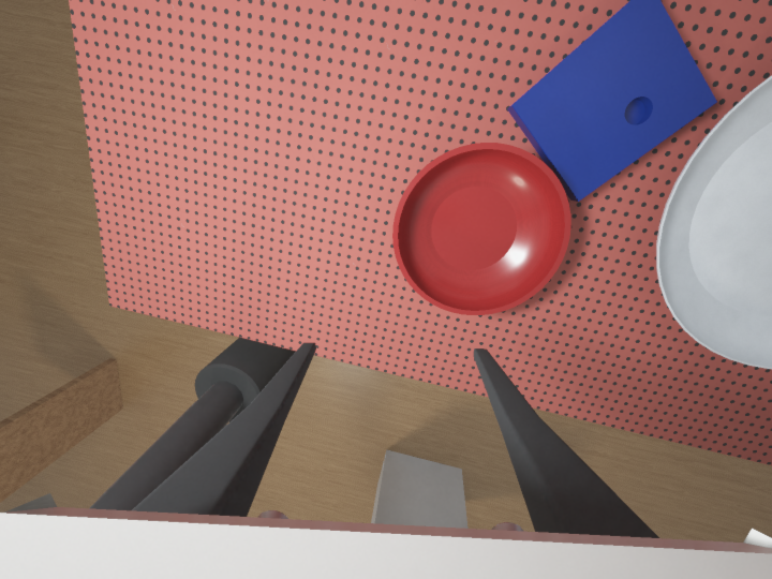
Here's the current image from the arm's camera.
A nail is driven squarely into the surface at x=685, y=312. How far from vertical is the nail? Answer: 35 deg
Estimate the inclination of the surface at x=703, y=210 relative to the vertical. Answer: 90 deg
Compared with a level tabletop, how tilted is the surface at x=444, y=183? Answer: 30 deg
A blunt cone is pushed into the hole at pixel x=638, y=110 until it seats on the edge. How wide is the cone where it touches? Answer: 0.8in
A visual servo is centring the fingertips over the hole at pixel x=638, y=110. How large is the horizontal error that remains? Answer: 8.0in
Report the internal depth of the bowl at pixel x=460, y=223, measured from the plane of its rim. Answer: 1.4in
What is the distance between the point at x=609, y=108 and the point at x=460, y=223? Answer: 5.6in
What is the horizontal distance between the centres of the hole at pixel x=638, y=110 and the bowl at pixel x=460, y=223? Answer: 6.0in
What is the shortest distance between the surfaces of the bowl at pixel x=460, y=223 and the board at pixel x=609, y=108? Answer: 0.5in
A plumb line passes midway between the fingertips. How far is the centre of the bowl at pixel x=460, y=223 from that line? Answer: 2.2in
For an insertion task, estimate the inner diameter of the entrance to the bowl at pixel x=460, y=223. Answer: 5.5in
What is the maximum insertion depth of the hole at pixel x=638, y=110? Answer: 0.4in
